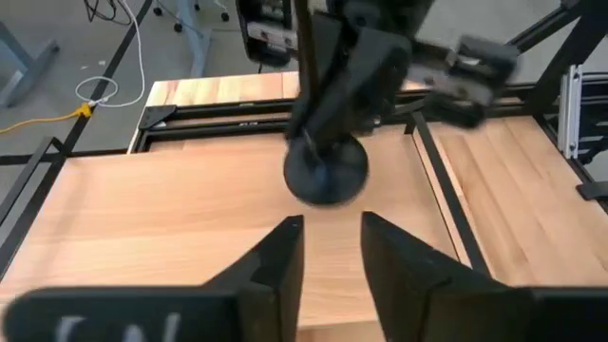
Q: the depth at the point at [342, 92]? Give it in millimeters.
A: 175 mm
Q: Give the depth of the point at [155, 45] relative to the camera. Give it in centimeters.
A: 236.2 cm
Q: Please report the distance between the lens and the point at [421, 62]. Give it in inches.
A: 7.4 in
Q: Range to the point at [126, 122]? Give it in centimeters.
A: 184.8 cm
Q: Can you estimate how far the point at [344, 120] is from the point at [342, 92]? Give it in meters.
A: 0.017 m
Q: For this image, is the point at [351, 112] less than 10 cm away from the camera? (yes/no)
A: No
